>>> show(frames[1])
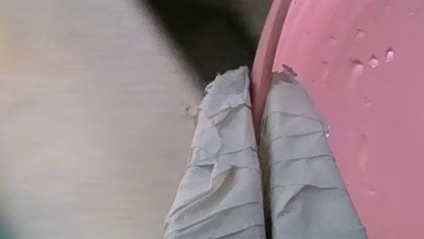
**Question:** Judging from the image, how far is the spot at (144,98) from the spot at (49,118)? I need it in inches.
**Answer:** 3.1 inches

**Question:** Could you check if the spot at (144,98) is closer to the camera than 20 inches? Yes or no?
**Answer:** Yes

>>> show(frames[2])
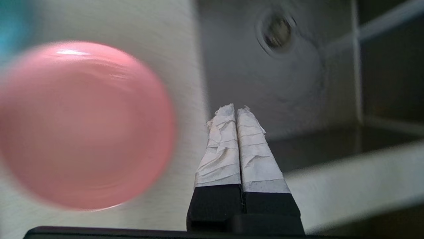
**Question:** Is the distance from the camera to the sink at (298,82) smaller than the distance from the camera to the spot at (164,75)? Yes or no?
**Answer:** No

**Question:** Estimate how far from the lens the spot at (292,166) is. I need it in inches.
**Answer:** 15.3 inches

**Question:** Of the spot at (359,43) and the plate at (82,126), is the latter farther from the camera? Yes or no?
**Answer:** No

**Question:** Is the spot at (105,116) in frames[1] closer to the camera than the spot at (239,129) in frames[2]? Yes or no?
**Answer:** No

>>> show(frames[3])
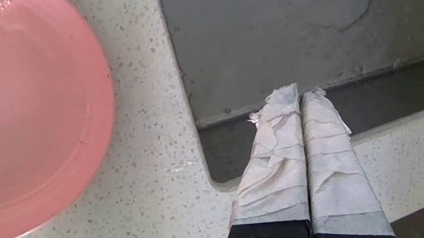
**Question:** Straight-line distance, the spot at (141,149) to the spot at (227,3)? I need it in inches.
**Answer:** 12.0 inches

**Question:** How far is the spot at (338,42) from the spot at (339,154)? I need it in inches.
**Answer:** 20.7 inches

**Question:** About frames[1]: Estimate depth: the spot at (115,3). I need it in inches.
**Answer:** 13.3 inches

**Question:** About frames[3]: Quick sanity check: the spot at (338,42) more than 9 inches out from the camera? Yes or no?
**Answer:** Yes

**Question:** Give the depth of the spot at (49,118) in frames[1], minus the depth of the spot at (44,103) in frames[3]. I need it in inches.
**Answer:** 2.7 inches

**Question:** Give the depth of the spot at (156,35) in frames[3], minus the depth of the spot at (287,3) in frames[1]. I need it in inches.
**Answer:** 7.0 inches

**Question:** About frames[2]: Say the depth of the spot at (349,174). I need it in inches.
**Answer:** 14.6 inches

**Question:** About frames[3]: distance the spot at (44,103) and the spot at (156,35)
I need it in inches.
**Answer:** 3.8 inches

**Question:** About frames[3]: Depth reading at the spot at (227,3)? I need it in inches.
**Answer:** 21.0 inches

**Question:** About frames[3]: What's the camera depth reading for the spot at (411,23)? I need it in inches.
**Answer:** 22.9 inches

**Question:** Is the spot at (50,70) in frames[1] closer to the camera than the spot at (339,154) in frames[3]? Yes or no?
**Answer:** No

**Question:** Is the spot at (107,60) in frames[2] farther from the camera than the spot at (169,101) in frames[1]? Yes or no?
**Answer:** No

